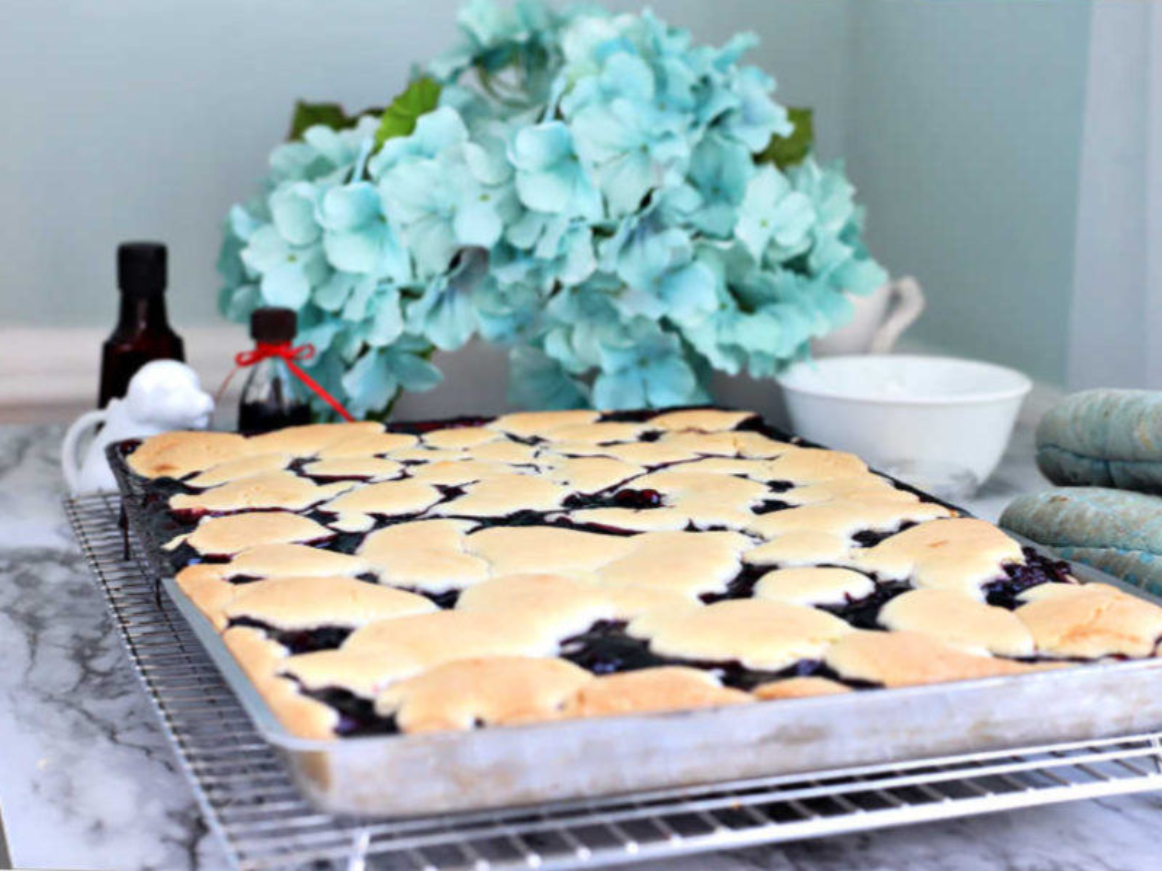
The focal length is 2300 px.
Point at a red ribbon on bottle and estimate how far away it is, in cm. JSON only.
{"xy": [291, 365], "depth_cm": 118.8}
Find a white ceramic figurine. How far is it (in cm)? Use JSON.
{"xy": [135, 420], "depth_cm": 116.1}
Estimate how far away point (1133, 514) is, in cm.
98.4
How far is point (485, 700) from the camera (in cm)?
79.8
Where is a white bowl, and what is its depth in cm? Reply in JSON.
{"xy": [908, 412], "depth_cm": 122.1}
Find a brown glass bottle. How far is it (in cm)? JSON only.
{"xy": [138, 318], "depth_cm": 128.6}
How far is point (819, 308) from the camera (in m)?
1.29
